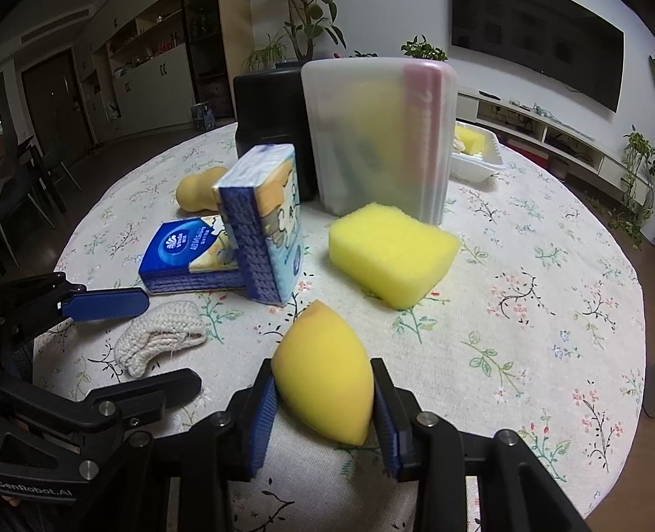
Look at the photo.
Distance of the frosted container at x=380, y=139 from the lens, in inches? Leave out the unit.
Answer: 6.5
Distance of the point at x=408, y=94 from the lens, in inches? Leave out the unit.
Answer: 5.6
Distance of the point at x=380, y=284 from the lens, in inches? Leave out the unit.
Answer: 5.9
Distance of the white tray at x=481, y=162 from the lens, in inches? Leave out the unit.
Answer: 9.5
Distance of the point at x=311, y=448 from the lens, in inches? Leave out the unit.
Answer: 3.9
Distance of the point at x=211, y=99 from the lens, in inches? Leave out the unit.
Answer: 84.8
